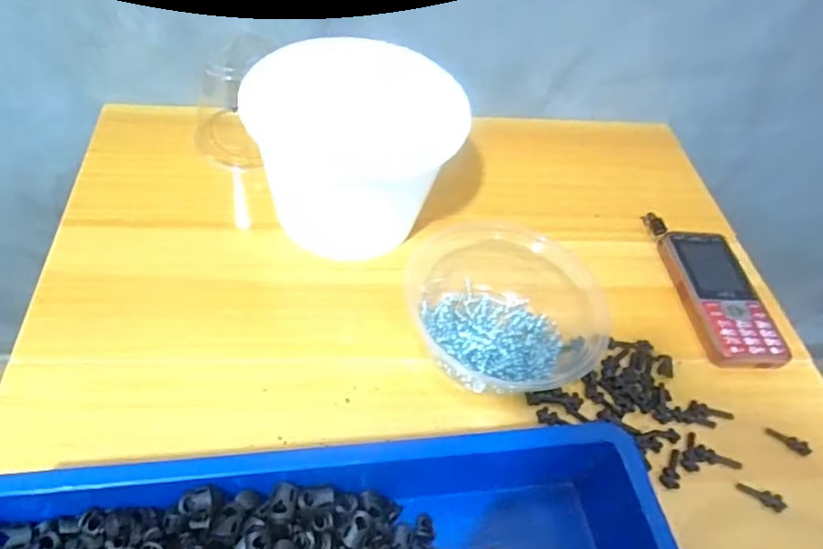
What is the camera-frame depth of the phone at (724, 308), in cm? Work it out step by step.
Opposite edges: (681, 231), (756, 366)
True span across the line of sight ≈ 12.6 cm
Apparent span = √((756 - 681)² + (366 - 231)²) = 154 px
Focal length ≈ 580 px
Distance from the camera = focal length · true span / apparent span = 580 · 12.6 / 154 = 47.5 cm
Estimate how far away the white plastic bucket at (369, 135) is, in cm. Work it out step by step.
Opposite edges: (237, 113), (471, 113)
True span across the line of sight ≈ 19.0 cm
Apparent span = 471 - 237 = 234 px
Distance from the camera = focal length · true span / apparent span = 580 · 19.0 / 234 = 47.1 cm
